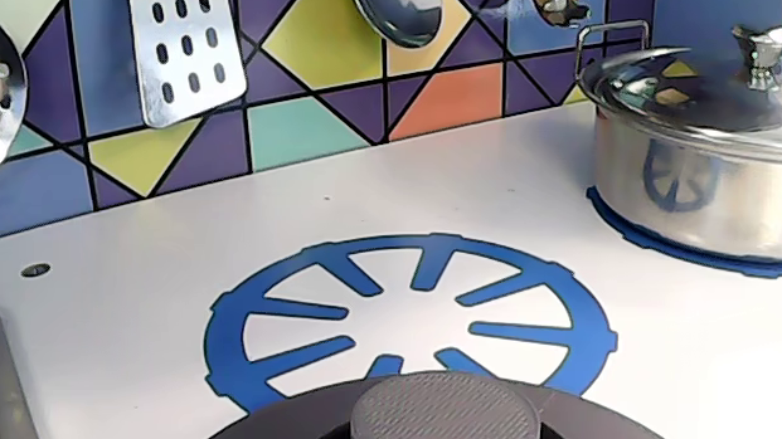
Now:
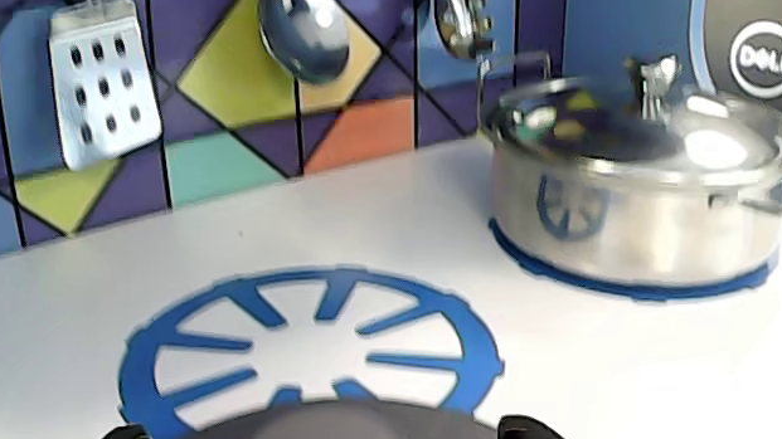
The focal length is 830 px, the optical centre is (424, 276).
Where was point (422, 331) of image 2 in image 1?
[527, 302]
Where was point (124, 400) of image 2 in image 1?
[210, 368]
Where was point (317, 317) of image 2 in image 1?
[415, 286]
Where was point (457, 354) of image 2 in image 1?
[566, 326]
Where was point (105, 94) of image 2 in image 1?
[188, 53]
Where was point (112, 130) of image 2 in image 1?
[195, 89]
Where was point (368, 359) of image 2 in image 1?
[471, 330]
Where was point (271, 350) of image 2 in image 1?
[367, 319]
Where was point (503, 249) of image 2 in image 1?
[603, 220]
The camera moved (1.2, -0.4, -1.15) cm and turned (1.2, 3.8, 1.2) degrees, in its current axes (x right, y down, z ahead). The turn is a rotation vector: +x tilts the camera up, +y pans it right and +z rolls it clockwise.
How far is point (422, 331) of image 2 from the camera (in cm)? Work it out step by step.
Match in image 1: (527, 302)
Lens distortion: small
Corrected for the turn = (527, 302) rotated by (-1.2, -3.8, -1.2) degrees = (472, 318)
Parallax in x = 472 − 422 = 50 px
Pixels from centre = 472 − 424 = 48 px
Depth = (focal length × move right − pixels from centre × move ahead) / parallax = (830 × 1.2 − 48 × (-1.15)) / 50 = (996 − (-55.2)) / 50 = 1051.2 / 50 = 21.0 cm
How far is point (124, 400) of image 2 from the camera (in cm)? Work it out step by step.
Match in image 1: (210, 368)
Lens distortion: too large to triangulate
Estimated depth ≈ 18.3 cm
